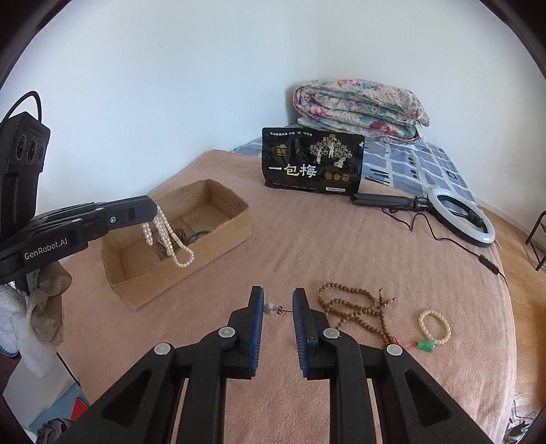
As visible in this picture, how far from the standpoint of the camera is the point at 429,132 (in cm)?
107.0

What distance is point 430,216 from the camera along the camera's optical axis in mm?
430

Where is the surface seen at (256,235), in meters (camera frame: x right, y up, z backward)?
(-0.033, 0.003, -0.386)

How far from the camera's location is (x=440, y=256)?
0.33m

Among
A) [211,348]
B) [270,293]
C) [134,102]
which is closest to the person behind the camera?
[211,348]

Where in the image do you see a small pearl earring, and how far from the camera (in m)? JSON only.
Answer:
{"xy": [271, 308], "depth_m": 0.160}

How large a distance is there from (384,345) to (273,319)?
154mm

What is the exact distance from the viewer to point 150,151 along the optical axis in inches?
19.52

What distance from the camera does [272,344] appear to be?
23.8cm

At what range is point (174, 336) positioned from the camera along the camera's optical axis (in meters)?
0.24

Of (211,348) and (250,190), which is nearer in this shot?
(211,348)

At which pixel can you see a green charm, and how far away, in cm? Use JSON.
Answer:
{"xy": [426, 345], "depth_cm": 20.4}

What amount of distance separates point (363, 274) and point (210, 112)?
705 mm

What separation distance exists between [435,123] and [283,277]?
1.59 m

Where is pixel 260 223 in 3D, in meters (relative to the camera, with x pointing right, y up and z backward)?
(-0.027, 0.028, -0.413)

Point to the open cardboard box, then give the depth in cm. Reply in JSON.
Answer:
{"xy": [218, 244], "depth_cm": 32.8}

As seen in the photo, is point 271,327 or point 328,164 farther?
point 328,164

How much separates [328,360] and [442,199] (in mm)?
668

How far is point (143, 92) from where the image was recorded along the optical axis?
384 millimetres

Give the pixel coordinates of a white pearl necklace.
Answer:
(167, 235)

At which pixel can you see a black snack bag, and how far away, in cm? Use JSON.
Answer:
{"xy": [312, 160], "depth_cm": 46.1}

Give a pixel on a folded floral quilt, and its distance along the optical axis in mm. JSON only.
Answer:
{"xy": [361, 108], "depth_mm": 883}

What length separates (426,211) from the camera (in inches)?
17.45
